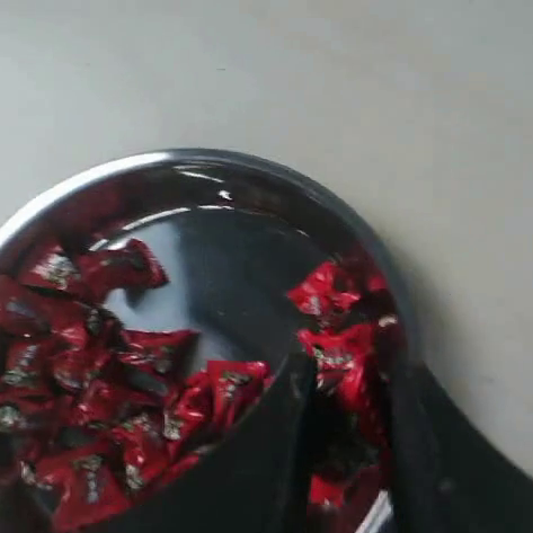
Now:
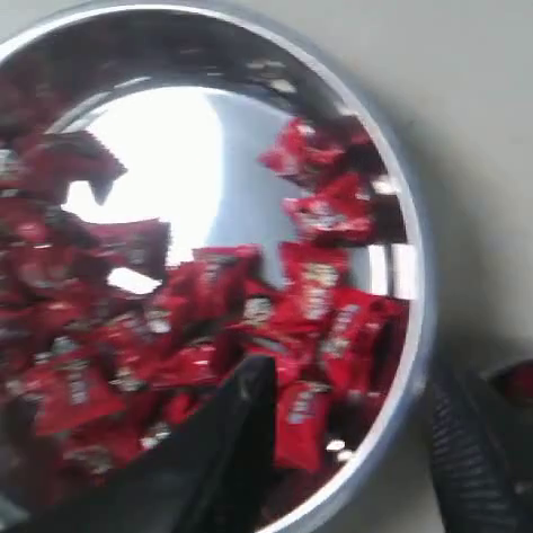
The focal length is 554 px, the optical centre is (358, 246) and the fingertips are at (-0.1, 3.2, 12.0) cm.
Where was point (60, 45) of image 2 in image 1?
[131, 177]
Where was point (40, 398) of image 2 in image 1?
[56, 492]
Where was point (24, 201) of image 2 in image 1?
[69, 303]
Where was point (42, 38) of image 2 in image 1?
[118, 173]
